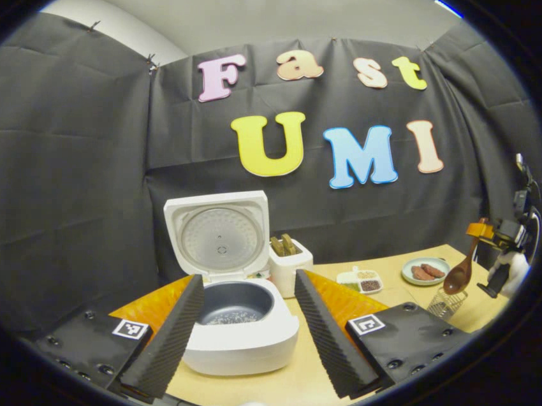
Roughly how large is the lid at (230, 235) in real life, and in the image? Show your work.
True span ≈ 25.5 cm
Opposite edges: (170, 241), (268, 232)
Apparent span = sqrt((268 - 170)^2 + (241 - 232)^2) = 98 px
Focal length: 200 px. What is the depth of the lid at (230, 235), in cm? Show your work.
Distance from the camera = focal length * true span / apparent span = 200 * 25.5 / 98 = 52.0 cm
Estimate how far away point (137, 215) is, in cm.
96.2
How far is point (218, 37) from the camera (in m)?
2.213
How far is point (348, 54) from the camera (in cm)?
88.6
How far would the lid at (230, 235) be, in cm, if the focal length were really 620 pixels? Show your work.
Distance from the camera = focal length * true span / apparent span = 620 * 25.5 / 98 = 161.3 cm
